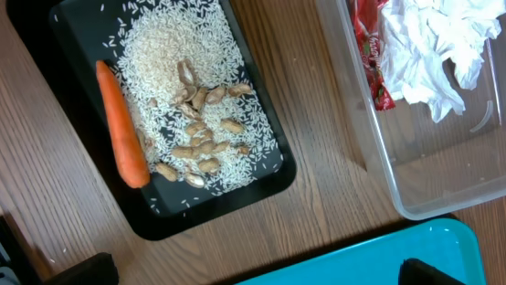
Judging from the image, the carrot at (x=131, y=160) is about 135 millimeters long.
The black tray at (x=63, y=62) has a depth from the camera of 299 millimeters.
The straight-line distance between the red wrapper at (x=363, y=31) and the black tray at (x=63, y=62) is 298 millimeters.
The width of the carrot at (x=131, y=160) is 23 millimeters.
